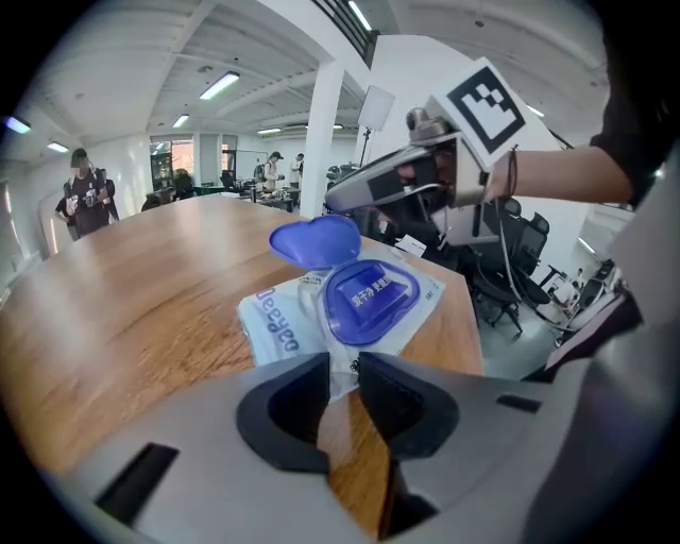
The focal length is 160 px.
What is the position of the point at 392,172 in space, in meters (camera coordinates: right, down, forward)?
(0.040, -0.081, 0.115)

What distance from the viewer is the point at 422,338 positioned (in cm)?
15.0

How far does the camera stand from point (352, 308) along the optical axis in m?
0.128

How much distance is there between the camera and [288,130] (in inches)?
151.37

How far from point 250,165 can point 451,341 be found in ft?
19.744

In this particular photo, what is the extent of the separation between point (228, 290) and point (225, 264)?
2.41 inches

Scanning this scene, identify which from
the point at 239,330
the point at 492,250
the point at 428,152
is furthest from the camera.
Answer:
the point at 492,250

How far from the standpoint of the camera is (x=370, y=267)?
0.535ft

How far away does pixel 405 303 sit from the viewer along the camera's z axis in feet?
0.475

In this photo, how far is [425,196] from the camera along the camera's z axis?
13.0 cm

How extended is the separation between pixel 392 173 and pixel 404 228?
1603mm

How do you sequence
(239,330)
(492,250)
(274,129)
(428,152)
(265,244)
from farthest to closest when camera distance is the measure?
(274,129) → (492,250) → (265,244) → (239,330) → (428,152)

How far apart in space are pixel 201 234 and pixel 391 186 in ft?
1.149

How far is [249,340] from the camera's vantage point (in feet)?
0.354

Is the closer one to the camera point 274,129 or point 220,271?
point 220,271

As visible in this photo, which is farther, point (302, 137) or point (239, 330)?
point (302, 137)

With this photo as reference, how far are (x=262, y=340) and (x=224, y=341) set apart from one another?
4.1 cm

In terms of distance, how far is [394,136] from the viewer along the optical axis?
6.246 feet

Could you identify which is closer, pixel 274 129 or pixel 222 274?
pixel 222 274

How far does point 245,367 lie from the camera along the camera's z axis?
0.100 meters

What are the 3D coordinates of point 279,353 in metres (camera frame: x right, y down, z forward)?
(-0.048, 0.061, 0.109)

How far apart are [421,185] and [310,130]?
230.2cm

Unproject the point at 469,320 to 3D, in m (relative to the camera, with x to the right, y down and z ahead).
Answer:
(0.174, 0.066, 0.185)
